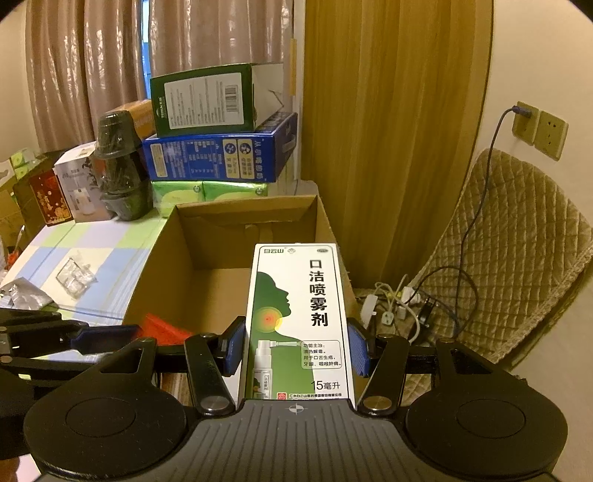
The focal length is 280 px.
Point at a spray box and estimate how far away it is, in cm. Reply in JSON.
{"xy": [297, 349], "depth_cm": 12.5}
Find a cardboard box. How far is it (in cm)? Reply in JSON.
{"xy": [235, 98], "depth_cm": 40.3}
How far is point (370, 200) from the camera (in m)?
0.77
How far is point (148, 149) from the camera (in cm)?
47.6
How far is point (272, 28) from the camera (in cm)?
103.4
